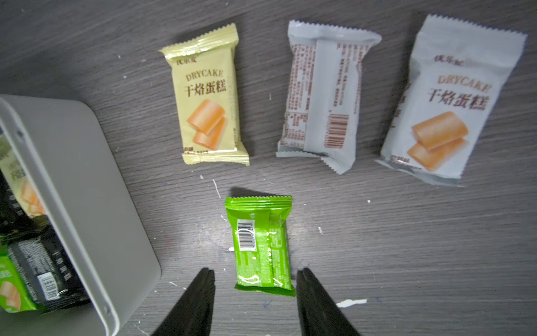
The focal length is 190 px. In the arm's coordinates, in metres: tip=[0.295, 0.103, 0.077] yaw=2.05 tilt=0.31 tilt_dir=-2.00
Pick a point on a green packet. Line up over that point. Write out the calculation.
Green packet: at (256, 215)
Spot straight below the gripper: (276, 222)
Offset right in the image: about -0.017 m
Offset up in the image: about 0.002 m
Image right, in the arm's axes = (cos(yaw), sin(yaw)) = (cos(2.05), sin(2.05)) = (-0.461, 0.887)
Image up, in the arm's axes = (-sin(yaw), cos(yaw)) = (-0.887, -0.461)
Move = offset right * image right + offset up * image up = -0.017 * (-0.461, 0.887) + 0.002 * (-0.887, -0.461) = (0.006, -0.016) m
Goal = tip + move = (0.295, 0.103) + (0.006, -0.016) = (0.301, 0.087) m
Distance to move = sqrt(0.006^2 + (-0.016)^2) = 0.017 m
Lined up to begin with (within 0.02 m)? 0.017 < 0.02, so yes
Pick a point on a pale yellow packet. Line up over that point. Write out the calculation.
Pale yellow packet: at (200, 60)
Spot straight below the gripper: (276, 222)
Offset right in the image: about -0.054 m
Offset up in the image: about 0.109 m
Image right, in the arm's axes = (cos(yaw), sin(yaw)) = (cos(2.05), sin(2.05)) = (-0.461, 0.887)
Image up, in the arm's axes = (-sin(yaw), cos(yaw)) = (-0.887, -0.461)
Move = offset right * image right + offset up * image up = -0.054 * (-0.461, 0.887) + 0.109 * (-0.887, -0.461) = (-0.072, -0.098) m
Goal = tip + move = (0.295, 0.103) + (-0.072, -0.098) = (0.223, 0.005) m
Distance to move = sqrt((-0.072)^2 + (-0.098)^2) = 0.122 m
Lined up to begin with (within 0.02 m)? 0.122 >= 0.02, so no
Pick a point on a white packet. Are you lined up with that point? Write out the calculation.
White packet: at (329, 49)
Spot straight below the gripper: (276, 222)
Offset right in the image: about 0.030 m
Offset up in the image: about 0.110 m
Image right, in the arm's axes = (cos(yaw), sin(yaw)) = (cos(2.05), sin(2.05)) = (-0.461, 0.887)
Image up, in the arm's axes = (-sin(yaw), cos(yaw)) = (-0.887, -0.461)
Move = offset right * image right + offset up * image up = 0.030 * (-0.461, 0.887) + 0.110 * (-0.887, -0.461) = (-0.111, -0.024) m
Goal = tip + move = (0.295, 0.103) + (-0.111, -0.024) = (0.184, 0.079) m
Distance to move = sqrt((-0.111)^2 + (-0.024)^2) = 0.114 m
Lined up (within 0.02 m)? 0.114 >= 0.02, so no
